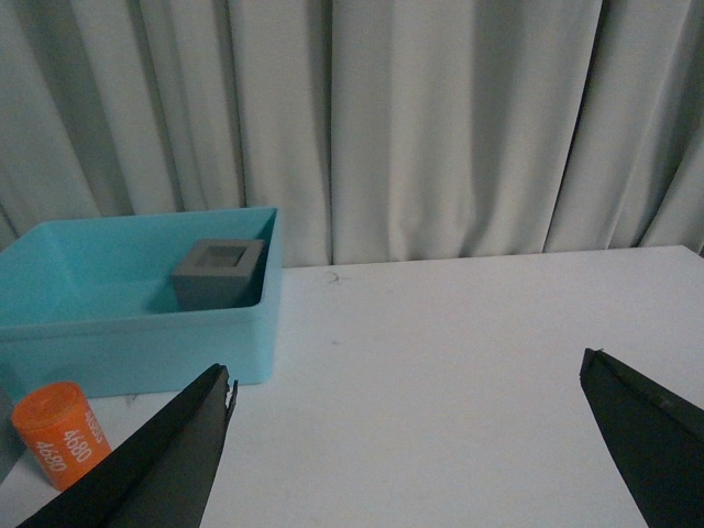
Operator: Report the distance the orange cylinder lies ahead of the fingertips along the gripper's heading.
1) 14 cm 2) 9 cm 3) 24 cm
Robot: 1)
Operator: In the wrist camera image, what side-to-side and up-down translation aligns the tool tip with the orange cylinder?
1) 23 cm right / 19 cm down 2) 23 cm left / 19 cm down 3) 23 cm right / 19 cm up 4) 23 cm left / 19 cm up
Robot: 2)
